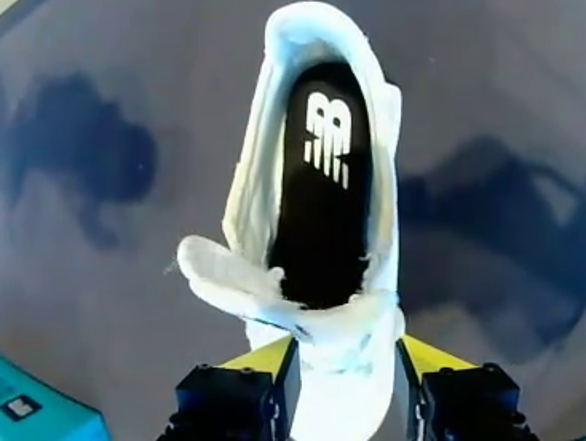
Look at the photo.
If I'm looking through this camera, how far away is the black insole at (324, 163)? (Unit: cm) Number only.
=> 20.7
how far between the spot at pixel (368, 427) and the black insole at (324, 163)
(Unit: cm) Number only.
=> 17.6
If I'm looking through this camera, how far away is the spot at pixel (225, 7)? (Unit: cm) Number only.
=> 26.8
